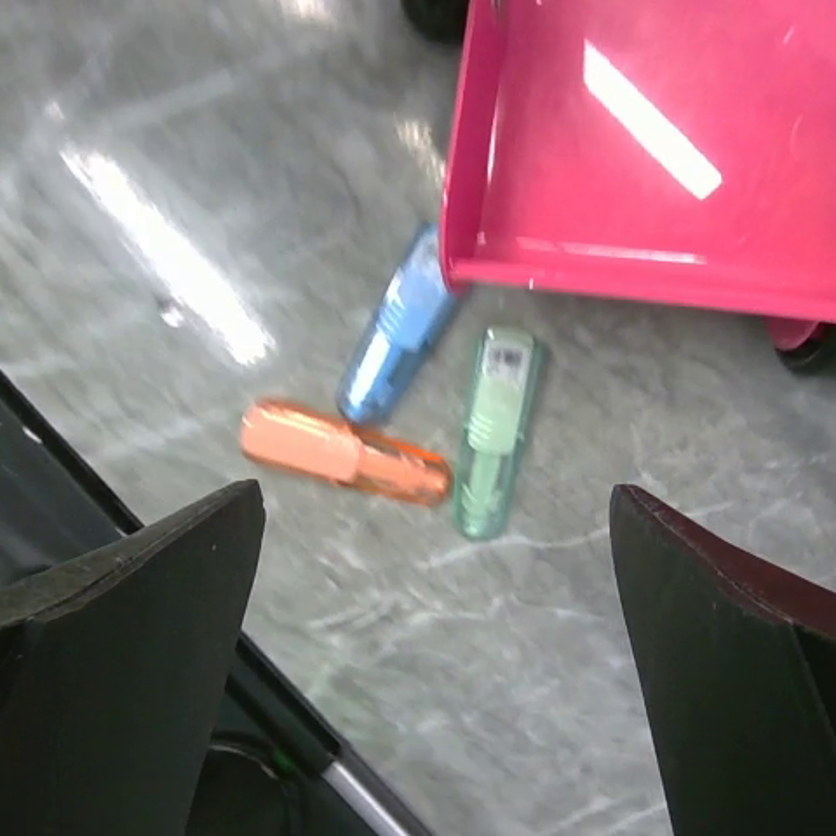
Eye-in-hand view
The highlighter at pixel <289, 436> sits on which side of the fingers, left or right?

left

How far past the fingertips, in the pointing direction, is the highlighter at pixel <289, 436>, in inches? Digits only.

3.5

